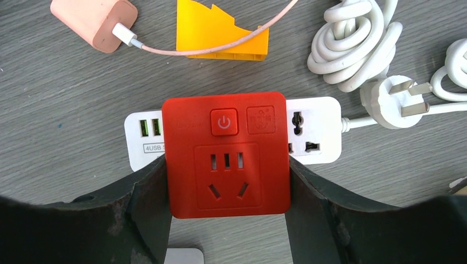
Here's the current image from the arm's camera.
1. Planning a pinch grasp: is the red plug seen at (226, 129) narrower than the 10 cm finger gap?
yes
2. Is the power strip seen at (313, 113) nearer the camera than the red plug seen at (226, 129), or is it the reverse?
Should be the red plug.
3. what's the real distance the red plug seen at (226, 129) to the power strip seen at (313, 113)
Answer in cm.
8.4 cm or so.
